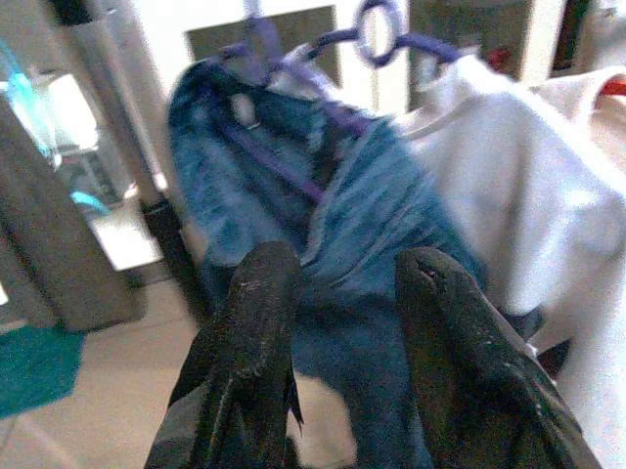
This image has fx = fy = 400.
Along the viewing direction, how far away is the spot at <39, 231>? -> 919 millimeters
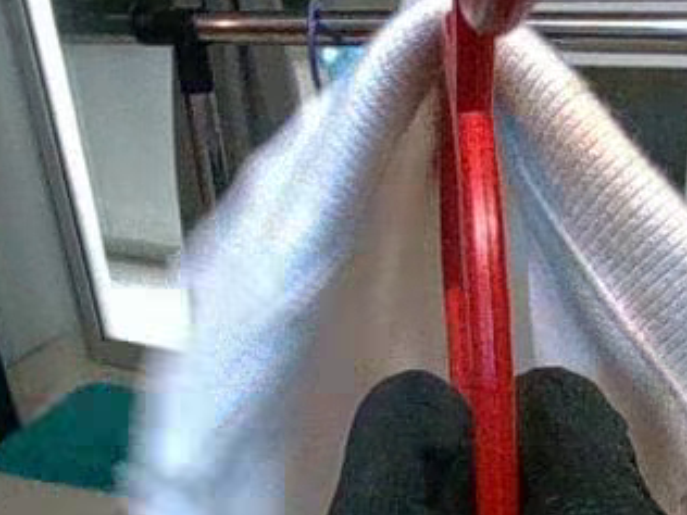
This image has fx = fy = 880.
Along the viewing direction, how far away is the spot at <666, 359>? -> 100 millimeters
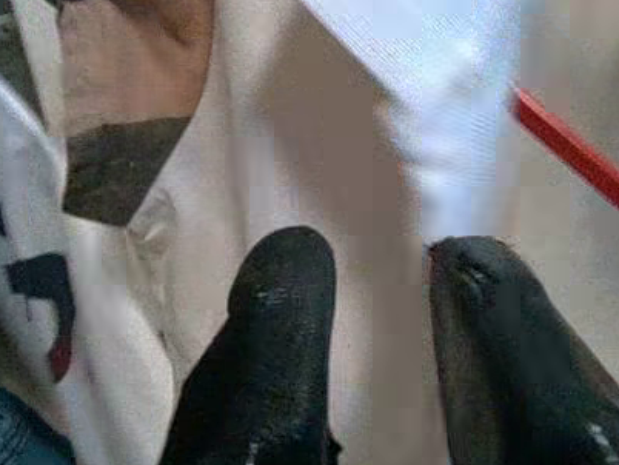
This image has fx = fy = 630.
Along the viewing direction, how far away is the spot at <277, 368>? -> 67 millimeters
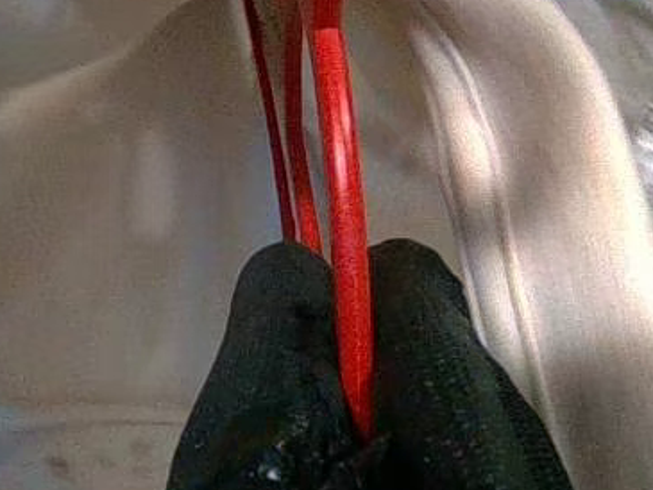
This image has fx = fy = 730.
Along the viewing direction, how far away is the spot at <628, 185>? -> 93 millimeters
